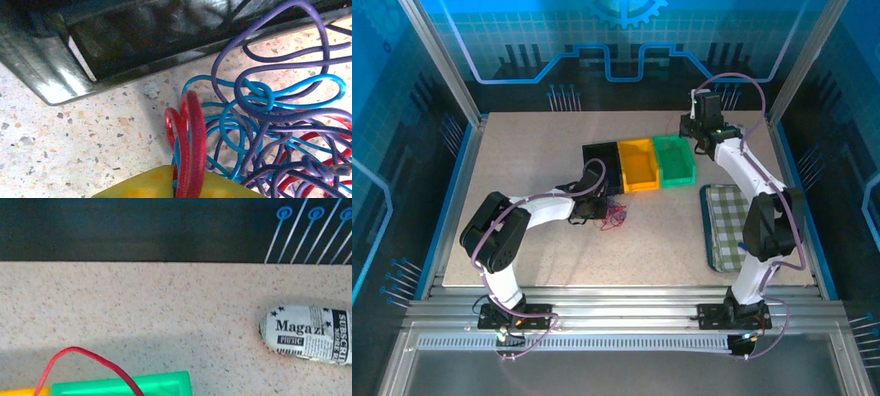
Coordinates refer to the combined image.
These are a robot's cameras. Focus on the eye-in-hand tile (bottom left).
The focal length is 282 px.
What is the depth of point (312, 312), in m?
0.315
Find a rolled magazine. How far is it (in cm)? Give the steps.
Position in the image: (329, 336)
Edges: (324, 361), (331, 308)
Apparent size = sqrt((331 - 324)^2 + (361 - 308)^2) = 53 px
Physical size ≈ 6.0 cm
Distance from the camera = focal length * physical size / apparent size = 282 * 6.0 / 53 = 31.9 cm
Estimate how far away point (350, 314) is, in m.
0.313
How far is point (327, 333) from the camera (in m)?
0.304
